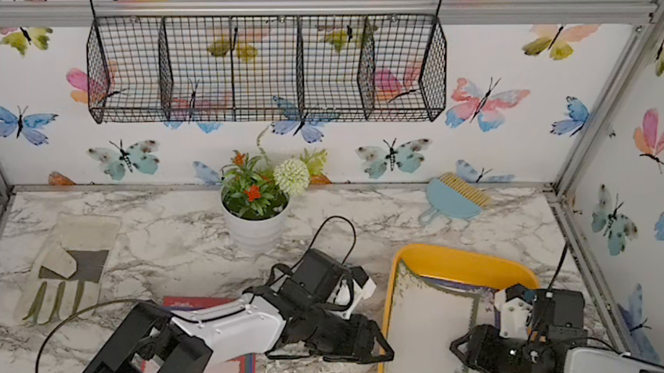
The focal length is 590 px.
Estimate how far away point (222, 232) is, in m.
1.14
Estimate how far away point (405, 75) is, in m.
1.02
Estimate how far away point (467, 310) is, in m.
1.02
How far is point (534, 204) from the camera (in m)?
1.22
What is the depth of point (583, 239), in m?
1.21
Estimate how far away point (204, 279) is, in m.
1.09
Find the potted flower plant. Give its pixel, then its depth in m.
(256, 192), 1.017 m
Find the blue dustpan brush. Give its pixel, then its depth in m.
(449, 198), 1.218 m
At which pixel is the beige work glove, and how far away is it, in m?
(63, 282), 1.073 m
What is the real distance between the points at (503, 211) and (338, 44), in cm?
50.0
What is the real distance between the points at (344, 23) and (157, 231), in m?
0.52
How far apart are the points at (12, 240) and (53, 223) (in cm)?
8.5
